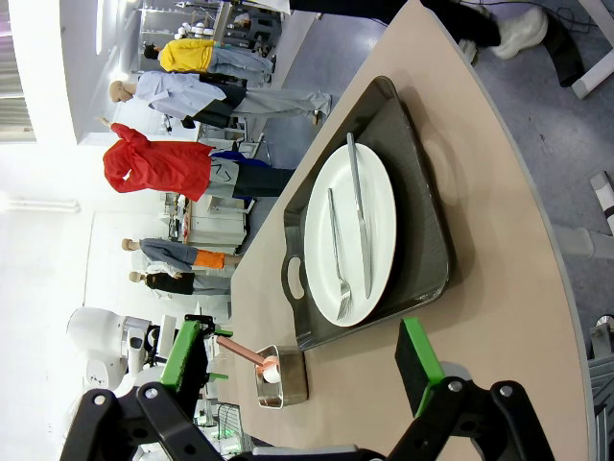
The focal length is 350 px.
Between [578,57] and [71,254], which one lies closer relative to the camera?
[578,57]

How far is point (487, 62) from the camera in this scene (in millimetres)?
1159

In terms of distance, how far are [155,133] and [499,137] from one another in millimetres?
4978

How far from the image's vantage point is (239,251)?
4737 millimetres

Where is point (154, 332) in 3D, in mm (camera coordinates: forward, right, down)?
(577, -278, 174)

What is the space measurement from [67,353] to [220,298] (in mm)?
2679

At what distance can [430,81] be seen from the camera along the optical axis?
367mm

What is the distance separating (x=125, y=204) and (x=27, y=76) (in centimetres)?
307.4

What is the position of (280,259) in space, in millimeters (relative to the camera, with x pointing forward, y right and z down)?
(806, -63, 53)

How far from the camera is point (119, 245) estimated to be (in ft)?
17.118

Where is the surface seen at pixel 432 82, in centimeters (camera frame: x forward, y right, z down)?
(36.5, 14.7, -18.3)

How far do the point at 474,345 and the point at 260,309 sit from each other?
2.307ft

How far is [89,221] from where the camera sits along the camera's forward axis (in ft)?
16.536

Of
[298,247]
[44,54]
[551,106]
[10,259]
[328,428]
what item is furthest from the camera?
[10,259]

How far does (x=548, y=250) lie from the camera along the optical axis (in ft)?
0.754

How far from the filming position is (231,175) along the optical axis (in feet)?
8.380

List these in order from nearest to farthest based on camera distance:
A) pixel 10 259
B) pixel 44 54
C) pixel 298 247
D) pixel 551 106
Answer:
pixel 298 247 < pixel 551 106 < pixel 44 54 < pixel 10 259

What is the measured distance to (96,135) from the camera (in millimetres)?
3987

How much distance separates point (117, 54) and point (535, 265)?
18.971ft

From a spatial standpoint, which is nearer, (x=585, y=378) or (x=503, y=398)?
(x=503, y=398)

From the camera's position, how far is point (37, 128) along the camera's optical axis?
3297 millimetres

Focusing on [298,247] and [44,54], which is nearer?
[298,247]

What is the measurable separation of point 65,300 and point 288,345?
5278 mm
